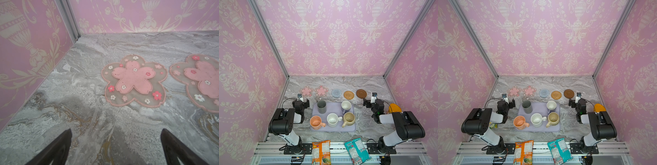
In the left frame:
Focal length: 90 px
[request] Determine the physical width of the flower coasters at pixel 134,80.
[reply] 12.6cm.
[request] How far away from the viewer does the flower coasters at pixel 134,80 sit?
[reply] 20.5cm.
